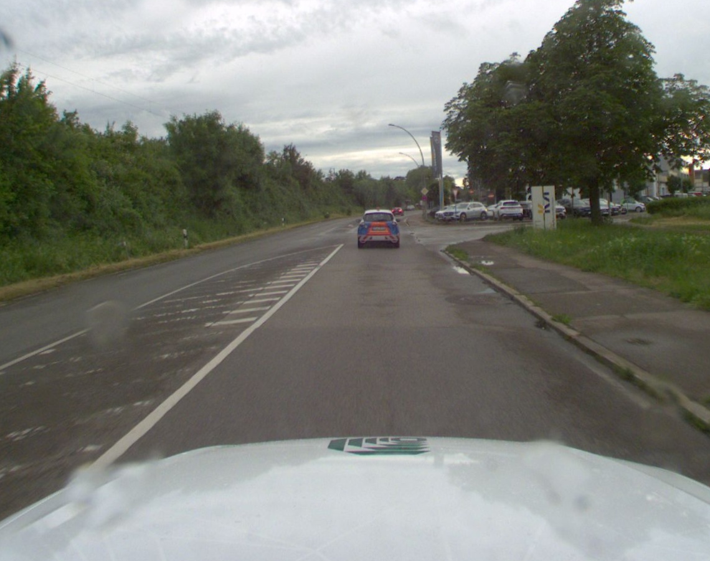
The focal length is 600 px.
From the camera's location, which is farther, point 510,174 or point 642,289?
point 510,174

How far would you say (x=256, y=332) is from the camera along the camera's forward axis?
25.4 feet

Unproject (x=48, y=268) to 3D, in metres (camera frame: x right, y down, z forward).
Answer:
(-9.22, -0.42, 18.52)

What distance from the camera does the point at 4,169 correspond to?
2183 cm

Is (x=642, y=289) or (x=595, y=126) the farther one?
(x=595, y=126)

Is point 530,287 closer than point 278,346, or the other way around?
point 278,346

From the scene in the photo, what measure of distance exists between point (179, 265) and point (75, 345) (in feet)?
41.3

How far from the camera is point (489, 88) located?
27099mm

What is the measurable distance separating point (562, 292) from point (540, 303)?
33.7 inches

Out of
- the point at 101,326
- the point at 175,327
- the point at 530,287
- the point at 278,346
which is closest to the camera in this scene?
the point at 278,346

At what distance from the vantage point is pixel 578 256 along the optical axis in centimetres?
1499

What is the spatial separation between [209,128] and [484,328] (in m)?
37.7

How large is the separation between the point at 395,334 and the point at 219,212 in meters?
38.9

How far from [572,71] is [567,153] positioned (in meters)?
4.37

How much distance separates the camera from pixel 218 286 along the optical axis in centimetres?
1292

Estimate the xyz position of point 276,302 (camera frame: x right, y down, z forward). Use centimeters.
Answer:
(-130, 33, 1032)

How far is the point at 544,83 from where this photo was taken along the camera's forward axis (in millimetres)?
25251

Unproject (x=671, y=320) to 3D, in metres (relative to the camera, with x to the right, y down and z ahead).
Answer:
(3.84, 0.46, 7.31)

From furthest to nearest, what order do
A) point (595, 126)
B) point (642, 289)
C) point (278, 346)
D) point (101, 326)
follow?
1. point (595, 126)
2. point (642, 289)
3. point (101, 326)
4. point (278, 346)

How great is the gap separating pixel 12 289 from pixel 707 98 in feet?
85.3

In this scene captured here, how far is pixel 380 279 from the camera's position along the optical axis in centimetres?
1309

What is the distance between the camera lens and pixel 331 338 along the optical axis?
7.19 metres

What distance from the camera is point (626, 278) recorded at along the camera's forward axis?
35.0 ft
